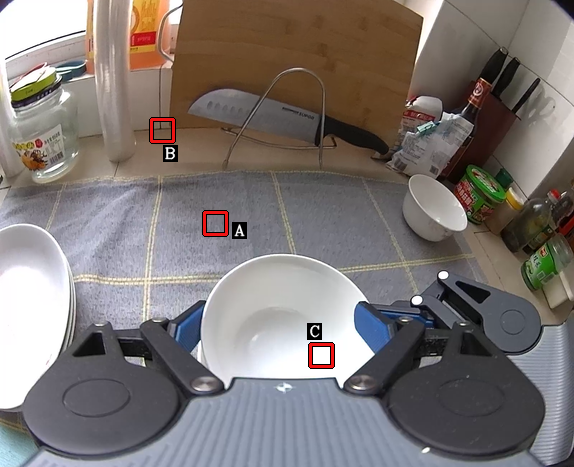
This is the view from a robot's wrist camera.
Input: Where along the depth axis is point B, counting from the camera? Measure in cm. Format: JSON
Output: {"answer_cm": 38.3}
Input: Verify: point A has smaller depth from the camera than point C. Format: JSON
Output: {"answer": false}
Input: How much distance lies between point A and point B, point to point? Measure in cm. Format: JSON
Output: {"answer_cm": 22.3}
